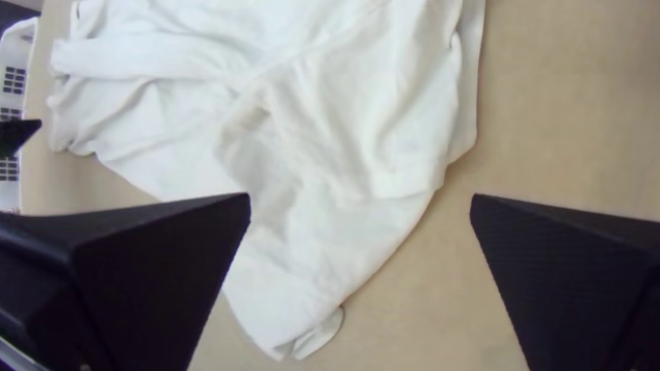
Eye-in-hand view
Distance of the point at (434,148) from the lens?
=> Approximately 0.255 m.
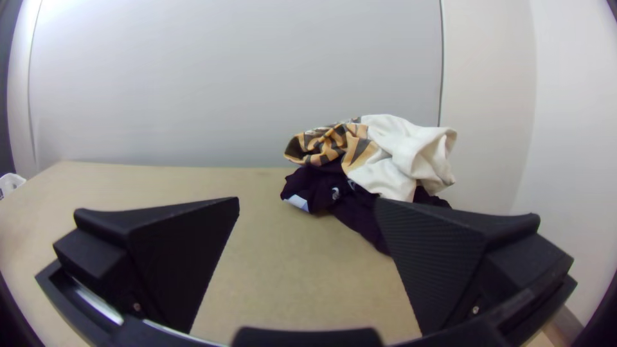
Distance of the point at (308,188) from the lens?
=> Approximately 0.354 m.
